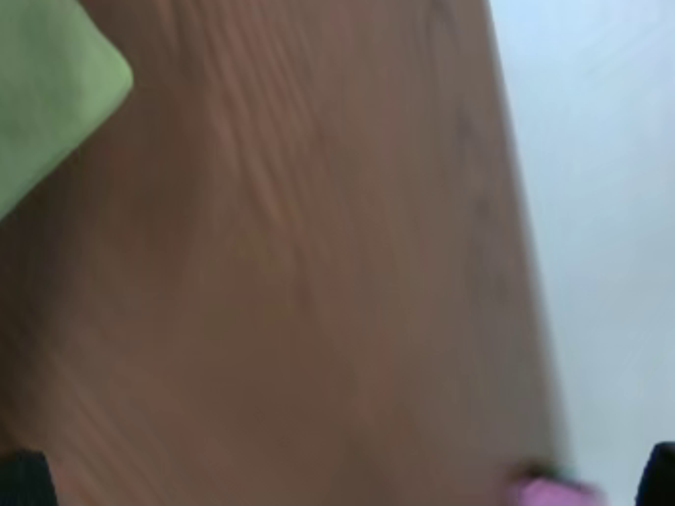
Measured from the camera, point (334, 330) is 437 mm away.
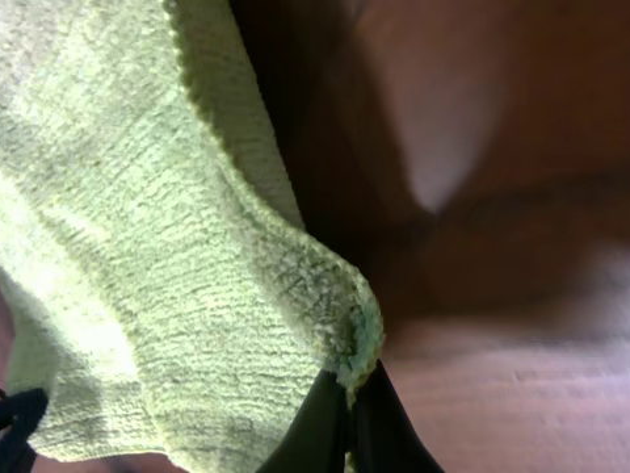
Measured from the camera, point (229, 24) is 94 mm away.
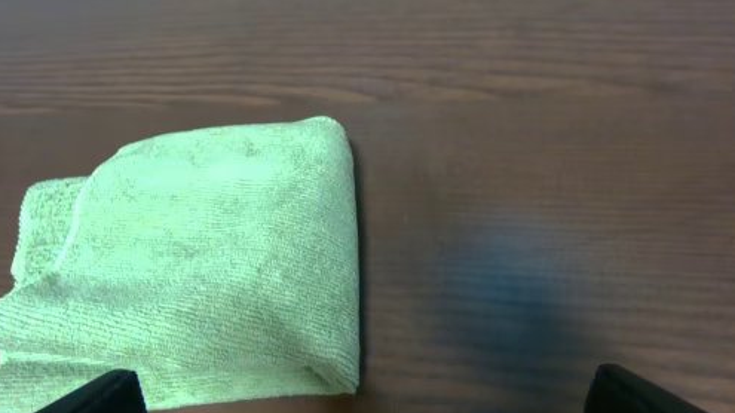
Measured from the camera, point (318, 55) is 335 mm away.
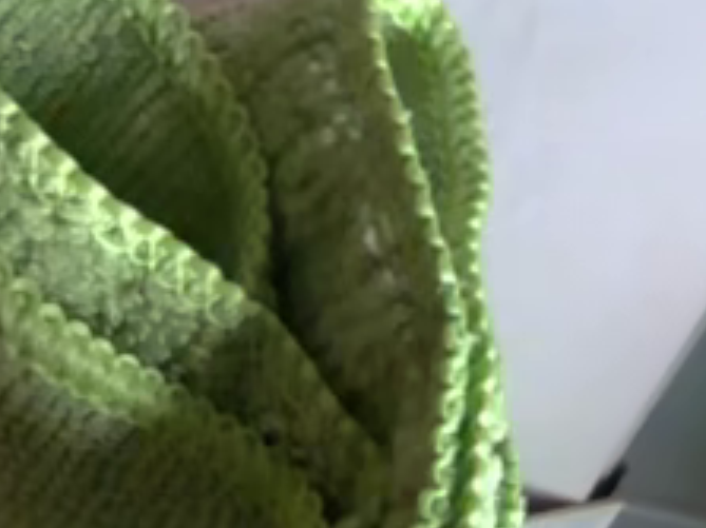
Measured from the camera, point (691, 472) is 1477 mm away.
